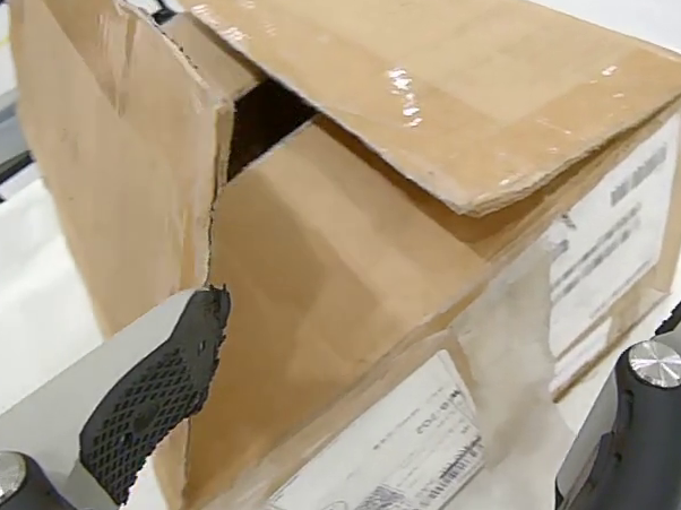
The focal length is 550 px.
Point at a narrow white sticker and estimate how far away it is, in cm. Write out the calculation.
Position in the image: (585, 348)
Endpoints: (549, 383), (612, 324)
Size in pixels = √((612 - 549)² + (383 - 324)²) = 86 px
Actual size ≈ 4.3 cm
Distance from the camera = focal length · actual size / size in pixels = 550 · 4.3 / 86 = 27.5 cm
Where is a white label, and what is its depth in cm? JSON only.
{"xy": [604, 241], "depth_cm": 21.3}
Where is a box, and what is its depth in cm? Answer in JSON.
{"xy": [433, 187], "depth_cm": 17.3}
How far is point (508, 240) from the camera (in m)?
0.178
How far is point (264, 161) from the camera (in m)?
0.237
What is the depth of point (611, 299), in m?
0.251
